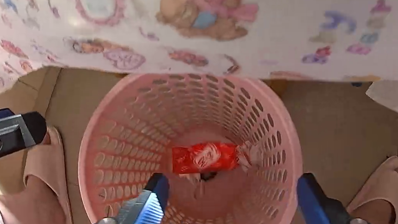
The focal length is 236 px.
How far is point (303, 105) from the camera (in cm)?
45.5
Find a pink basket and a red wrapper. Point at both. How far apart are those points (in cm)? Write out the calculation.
Pink basket: at (99, 163), depth: about 24.8 cm
Red wrapper: at (203, 157), depth: about 41.3 cm
Difference in the image plane: about 10.9 cm
Depth difference = 41.3 - 24.8 = 16.5 cm
Distance = sqrt(difference in the image plane^2 + depth difference^2) = sqrt(10.9^2 + 16.5^2) = 19.8 cm
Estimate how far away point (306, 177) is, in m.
0.104
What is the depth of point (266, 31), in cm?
7.1
